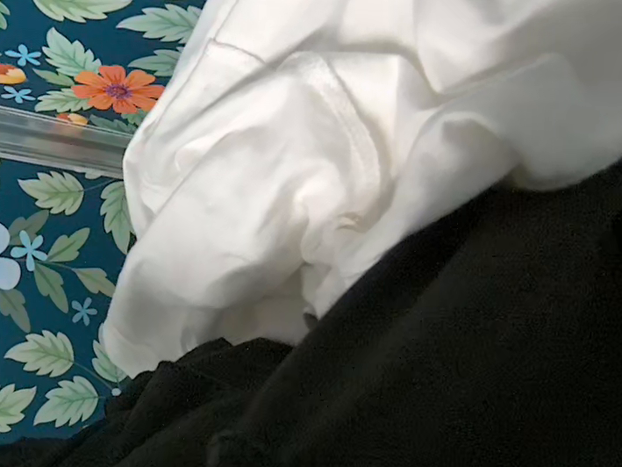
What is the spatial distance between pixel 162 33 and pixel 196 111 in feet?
0.653

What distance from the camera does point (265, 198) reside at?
25.9 centimetres

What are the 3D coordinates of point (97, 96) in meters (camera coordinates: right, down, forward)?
(-0.198, -0.121, 0.529)

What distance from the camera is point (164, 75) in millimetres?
499

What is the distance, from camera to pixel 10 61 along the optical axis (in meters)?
0.457

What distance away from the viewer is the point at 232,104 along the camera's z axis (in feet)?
0.849

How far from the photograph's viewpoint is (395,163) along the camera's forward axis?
0.739 ft

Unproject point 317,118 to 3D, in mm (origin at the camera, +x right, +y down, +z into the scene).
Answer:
(-1, -40, 238)

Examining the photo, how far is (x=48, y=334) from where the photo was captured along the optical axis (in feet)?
1.840

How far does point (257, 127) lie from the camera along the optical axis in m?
0.256

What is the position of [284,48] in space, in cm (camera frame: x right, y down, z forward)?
(-1.4, -6.9, 25.1)

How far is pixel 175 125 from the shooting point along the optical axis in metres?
0.282

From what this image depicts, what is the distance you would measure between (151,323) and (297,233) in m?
0.100

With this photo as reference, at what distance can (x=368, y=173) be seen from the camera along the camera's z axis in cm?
23.2
